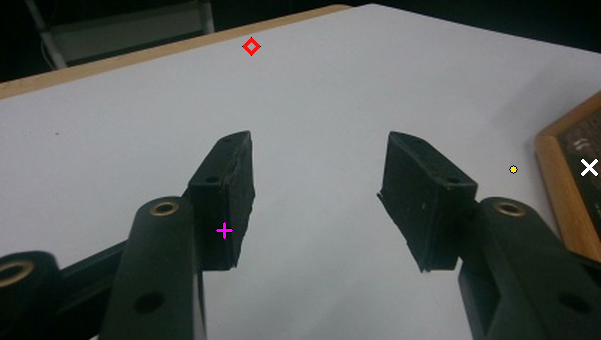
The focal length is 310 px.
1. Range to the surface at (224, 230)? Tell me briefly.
Around 81 millimetres.
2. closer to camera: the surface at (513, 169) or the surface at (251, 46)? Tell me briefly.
The surface at (513, 169) is the nearer one.
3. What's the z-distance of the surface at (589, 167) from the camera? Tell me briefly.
205 millimetres from the camera.
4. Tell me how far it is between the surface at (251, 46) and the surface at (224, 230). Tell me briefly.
~400 millimetres
